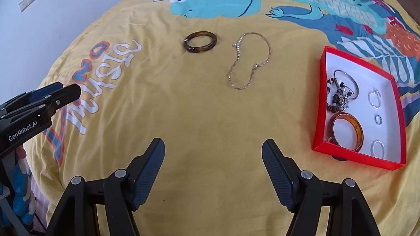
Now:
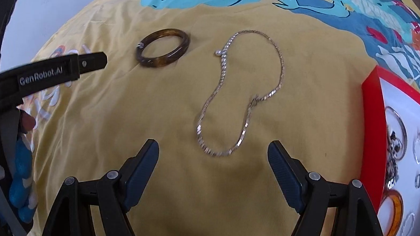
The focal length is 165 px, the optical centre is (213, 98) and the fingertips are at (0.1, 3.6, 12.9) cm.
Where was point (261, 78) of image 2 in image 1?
[258, 56]
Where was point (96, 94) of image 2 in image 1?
[157, 68]
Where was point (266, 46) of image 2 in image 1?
[261, 41]
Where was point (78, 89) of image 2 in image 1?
[138, 67]
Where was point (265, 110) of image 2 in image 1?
[260, 71]
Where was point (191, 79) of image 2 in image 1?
[221, 58]
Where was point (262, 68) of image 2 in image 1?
[259, 51]
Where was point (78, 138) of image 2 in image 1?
[151, 91]
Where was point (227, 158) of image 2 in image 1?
[244, 89]
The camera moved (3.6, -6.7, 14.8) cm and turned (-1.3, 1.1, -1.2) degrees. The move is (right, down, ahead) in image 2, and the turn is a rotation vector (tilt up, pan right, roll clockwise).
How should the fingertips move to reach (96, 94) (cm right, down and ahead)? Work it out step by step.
Match in image 1: (157, 68)
Lens distortion: too large to triangulate
Depth by eye ≈ 17.9 cm
Right of the camera ≈ -15.5 cm
Down from the camera ≈ -0.5 cm
From the fingertips = (right, down, depth) - fingertips = (-15.5, -0.5, 17.9) - (0.1, 3.6, 12.9) = (-15.6, -4.1, 5.0) cm
Would closing now pinch that exact spot? no
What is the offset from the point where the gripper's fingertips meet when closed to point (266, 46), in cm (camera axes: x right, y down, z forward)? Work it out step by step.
Match in image 1: (261, 41)
Lens distortion: small
Without the rotation = (261, 41) rotated by (1.3, -1.1, 1.2) degrees = (259, 38)
Parallax in y = 38 - 46 = -8 px, too small to triangulate
Depth by eye ≈ 19.0 cm
Right of the camera ≈ 6.6 cm
Down from the camera ≈ -6.4 cm
From the fingertips = (right, down, depth) - fingertips = (6.6, -6.4, 19.0) - (0.1, 3.6, 12.9) = (6.5, -10.0, 6.1) cm
Would closing now pinch that exact spot? no
